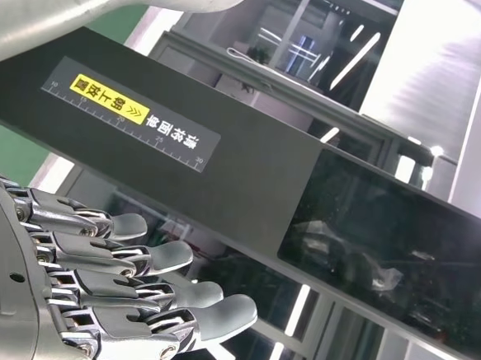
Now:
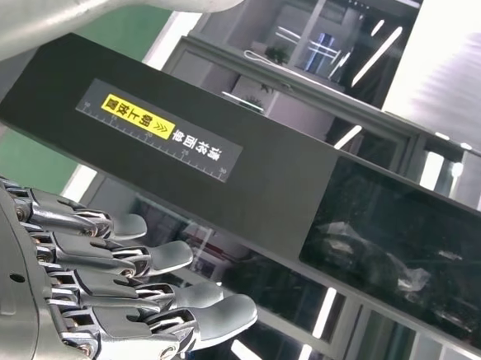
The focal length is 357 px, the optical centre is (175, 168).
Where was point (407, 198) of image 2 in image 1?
[387, 193]
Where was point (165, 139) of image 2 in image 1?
[138, 124]
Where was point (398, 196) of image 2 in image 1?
[378, 191]
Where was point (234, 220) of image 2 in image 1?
[210, 213]
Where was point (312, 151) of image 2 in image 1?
[294, 142]
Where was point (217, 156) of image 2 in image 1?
[193, 144]
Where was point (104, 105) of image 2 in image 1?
[73, 86]
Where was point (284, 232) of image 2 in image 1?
[262, 227]
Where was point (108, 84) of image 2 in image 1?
[78, 63]
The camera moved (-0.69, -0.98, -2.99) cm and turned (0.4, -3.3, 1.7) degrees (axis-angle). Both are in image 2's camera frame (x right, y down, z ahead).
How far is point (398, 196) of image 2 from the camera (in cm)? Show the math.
Same point in image 1: (378, 191)
Lens distortion: small
Corrected for the turn = (378, 191) rotated by (-0.4, 3.3, -1.7) degrees = (407, 188)
Disparity in x = 407 − 398 = 9 px, too small to triangulate
Depth by eye ≈ 38.4 cm
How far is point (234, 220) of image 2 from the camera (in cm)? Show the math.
Same point in image 1: (210, 213)
Lens distortion: small
Corrected for the turn = (210, 213) rotated by (-0.4, 3.3, -1.7) degrees = (232, 215)
Disparity in y = 215 − 220 = -5 px, too small to triangulate
Depth by eye ≈ 38.4 cm
